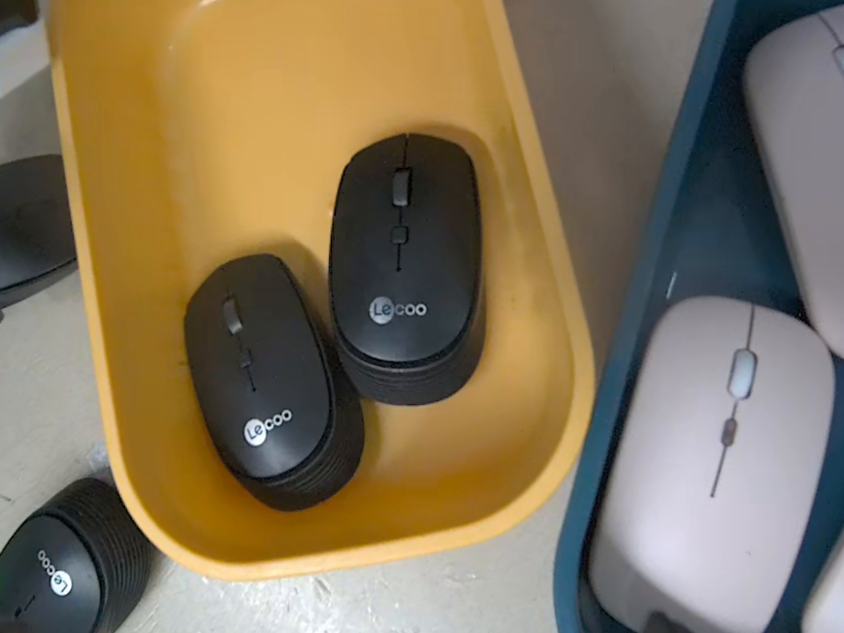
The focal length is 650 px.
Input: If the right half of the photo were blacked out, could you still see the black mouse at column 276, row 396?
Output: Yes.
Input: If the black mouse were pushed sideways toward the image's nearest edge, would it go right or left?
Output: Left.
